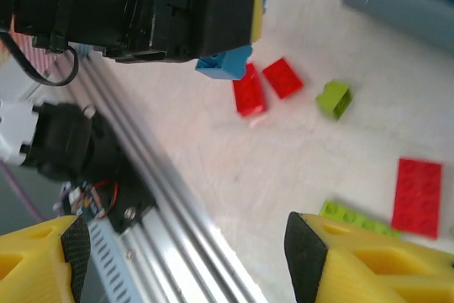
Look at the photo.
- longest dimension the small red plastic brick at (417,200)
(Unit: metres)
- 0.061 metres
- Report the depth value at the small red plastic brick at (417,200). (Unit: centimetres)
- 27.6 centimetres
